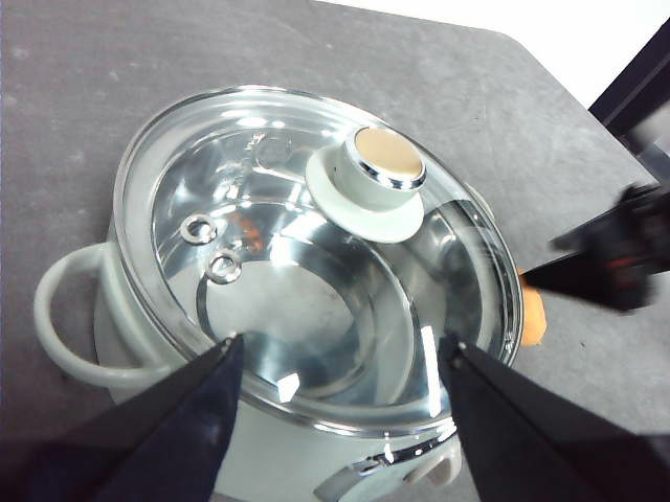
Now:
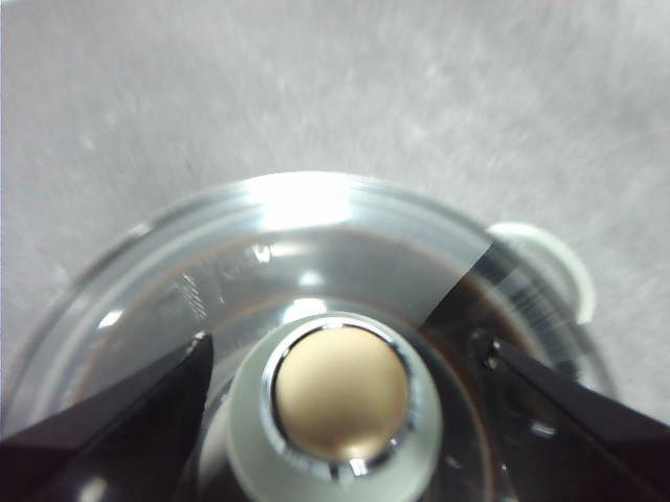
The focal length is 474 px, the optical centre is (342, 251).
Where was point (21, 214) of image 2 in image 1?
[48, 110]
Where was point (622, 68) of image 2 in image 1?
[516, 151]
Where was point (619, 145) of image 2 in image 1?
[510, 196]
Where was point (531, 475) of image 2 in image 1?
on the gripper
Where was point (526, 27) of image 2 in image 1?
[455, 108]
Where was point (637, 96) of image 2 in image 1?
[524, 171]
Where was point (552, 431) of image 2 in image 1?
on the gripper
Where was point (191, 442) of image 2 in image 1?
on the gripper
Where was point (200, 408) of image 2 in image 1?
on the gripper
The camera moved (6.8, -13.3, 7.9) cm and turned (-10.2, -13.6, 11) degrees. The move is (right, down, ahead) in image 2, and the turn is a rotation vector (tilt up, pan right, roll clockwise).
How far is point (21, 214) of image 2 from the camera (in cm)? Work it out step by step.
In image 1: (48, 110)
Lens distortion: small
Corrected for the turn = (48, 110) rotated by (10.2, 13.6, -11) degrees = (147, 82)
Disparity in y = 82 - 214 = -132 px
Pixels from centre = 82 - 251 = -169 px
Depth = (focal length * move down - pixels from centre * move ahead) / disparity = (474 * (-13.3) - (-169) * 7.9) / (-132) = (-6304.2 - (-1335.1)) / (-132) = -4969.1 / (-132) = 37.6 cm
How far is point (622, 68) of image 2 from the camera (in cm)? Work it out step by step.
In image 1: (516, 151)
Lens distortion: small
Corrected for the turn = (516, 151) rotated by (10.2, 13.6, -11) degrees = (639, -12)
Disparity in y = -12 - 68 = -80 px
Pixels from centre = -12 - 251 = -263 px
Depth = (focal length * move down - pixels from centre * move ahead) / disparity = (474 * (-13.3) - (-263) * 7.9) / (-80) = (-6304.2 - (-2077.7)) / (-80) = -4226.5 / (-80) = 52.8 cm
